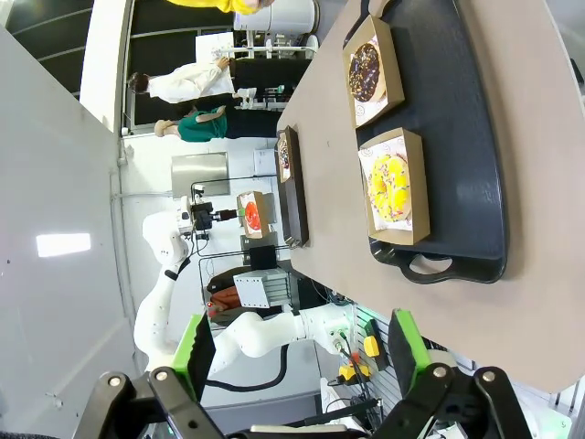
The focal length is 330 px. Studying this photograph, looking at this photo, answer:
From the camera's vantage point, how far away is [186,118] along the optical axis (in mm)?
2783

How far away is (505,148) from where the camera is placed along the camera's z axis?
26.6 cm

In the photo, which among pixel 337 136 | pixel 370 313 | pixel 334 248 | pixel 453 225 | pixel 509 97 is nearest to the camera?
pixel 509 97

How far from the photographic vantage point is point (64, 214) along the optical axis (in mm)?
2419

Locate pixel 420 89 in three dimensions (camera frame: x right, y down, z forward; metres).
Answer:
(0.161, -0.175, 0.375)

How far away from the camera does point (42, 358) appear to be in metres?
1.728

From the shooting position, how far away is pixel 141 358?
12.664ft

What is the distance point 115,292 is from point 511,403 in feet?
13.624

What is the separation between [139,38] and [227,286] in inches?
143.52

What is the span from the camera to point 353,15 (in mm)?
518

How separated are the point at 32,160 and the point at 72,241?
3.025 feet

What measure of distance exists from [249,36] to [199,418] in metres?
3.729

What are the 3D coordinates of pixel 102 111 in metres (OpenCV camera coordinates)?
(-2.367, -1.437, 3.476)

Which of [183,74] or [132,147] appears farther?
[132,147]

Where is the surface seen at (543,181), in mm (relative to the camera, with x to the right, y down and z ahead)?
(215, -39, 226)

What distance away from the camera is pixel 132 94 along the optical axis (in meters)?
3.995

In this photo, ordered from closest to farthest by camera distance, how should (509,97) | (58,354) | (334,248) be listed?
(509,97) < (334,248) < (58,354)

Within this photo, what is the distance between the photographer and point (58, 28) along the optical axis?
3091 millimetres

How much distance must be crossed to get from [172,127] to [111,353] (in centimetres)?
247.8

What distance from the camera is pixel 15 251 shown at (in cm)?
163.4

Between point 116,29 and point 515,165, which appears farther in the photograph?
point 116,29

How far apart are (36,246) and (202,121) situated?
1.751m

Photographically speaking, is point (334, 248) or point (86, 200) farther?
point (86, 200)
